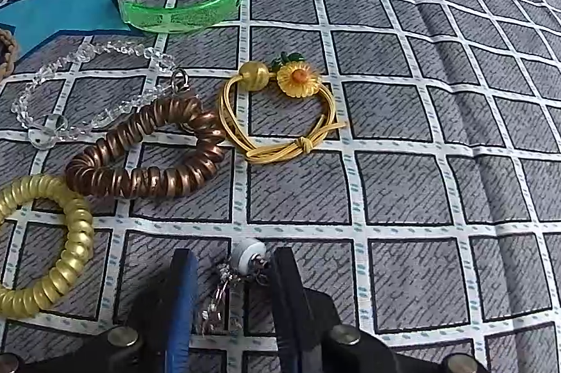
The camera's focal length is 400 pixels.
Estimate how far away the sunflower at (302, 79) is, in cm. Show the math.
Physical span ~ 1.9 cm
Edges: (276, 79), (318, 79)
Span in pixels = 318 - 276 = 42 px
Depth = focal length * physical span / span in pixels = 400 * 1.9 / 42 = 18.1 cm
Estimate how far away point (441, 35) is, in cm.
19.8
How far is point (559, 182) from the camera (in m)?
0.143
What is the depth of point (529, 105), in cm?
16.9
